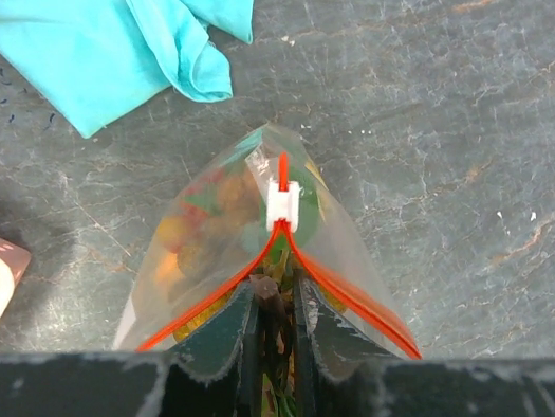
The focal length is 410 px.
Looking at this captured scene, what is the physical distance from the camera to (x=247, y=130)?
367mm

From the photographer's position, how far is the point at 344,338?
85mm

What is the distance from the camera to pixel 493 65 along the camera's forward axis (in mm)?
435

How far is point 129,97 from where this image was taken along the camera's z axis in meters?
0.318

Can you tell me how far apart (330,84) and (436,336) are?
0.918ft

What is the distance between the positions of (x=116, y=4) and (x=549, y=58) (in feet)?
1.461

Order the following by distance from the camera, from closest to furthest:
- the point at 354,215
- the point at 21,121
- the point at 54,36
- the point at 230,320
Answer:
the point at 230,320 < the point at 54,36 < the point at 21,121 < the point at 354,215

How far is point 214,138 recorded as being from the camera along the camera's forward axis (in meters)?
0.360

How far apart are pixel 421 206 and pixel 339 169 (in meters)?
0.097

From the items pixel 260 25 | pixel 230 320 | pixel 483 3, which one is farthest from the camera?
pixel 483 3

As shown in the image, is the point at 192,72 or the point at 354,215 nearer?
the point at 192,72

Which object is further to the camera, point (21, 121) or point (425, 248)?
point (425, 248)

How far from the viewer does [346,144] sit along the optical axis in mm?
393

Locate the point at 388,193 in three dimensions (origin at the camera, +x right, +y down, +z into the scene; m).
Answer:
(0.110, -0.015, 0.406)

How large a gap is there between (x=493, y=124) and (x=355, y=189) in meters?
0.176

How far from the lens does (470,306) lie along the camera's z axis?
17.24 inches

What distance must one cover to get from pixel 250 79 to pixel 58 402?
0.359 meters

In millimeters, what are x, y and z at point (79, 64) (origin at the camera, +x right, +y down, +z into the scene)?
(-140, -102, 297)

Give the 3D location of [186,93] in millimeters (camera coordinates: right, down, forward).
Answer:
(-69, -87, 319)

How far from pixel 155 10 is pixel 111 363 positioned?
304mm

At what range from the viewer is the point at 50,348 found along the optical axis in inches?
12.97

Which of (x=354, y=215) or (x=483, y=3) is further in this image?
(x=483, y=3)

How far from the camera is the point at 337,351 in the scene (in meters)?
0.078
